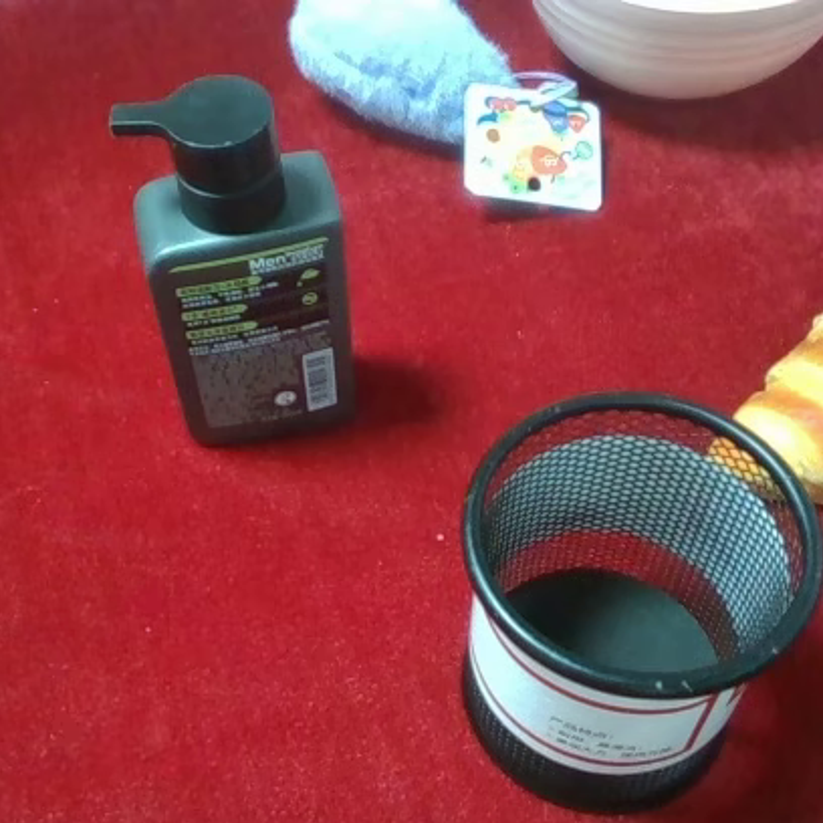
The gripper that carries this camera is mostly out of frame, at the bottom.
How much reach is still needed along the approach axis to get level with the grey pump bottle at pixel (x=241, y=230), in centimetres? 27.7 cm
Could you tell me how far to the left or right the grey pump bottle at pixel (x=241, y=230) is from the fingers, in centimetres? left: 2.5 cm
